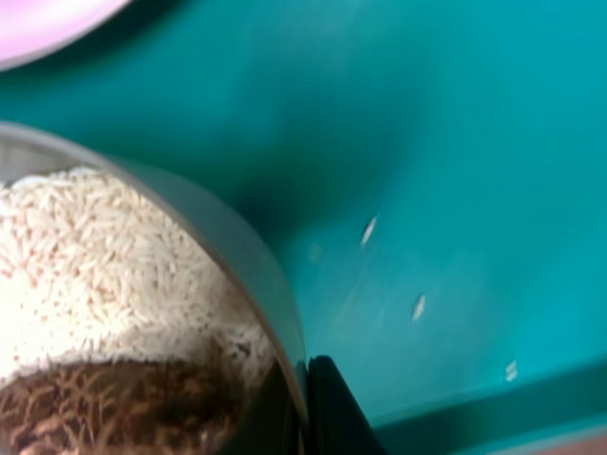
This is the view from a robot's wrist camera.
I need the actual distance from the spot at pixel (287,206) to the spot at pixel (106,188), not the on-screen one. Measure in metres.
0.053 m.
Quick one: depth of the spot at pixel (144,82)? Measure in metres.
0.125 m.
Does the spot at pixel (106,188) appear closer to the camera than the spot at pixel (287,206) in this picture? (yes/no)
Yes.
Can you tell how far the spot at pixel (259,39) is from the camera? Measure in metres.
0.120 m.
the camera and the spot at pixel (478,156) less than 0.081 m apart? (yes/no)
No.
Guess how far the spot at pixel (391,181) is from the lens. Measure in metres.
0.129 m.
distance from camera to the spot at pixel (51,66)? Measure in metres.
0.125 m.
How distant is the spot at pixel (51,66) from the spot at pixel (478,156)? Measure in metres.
0.134 m.
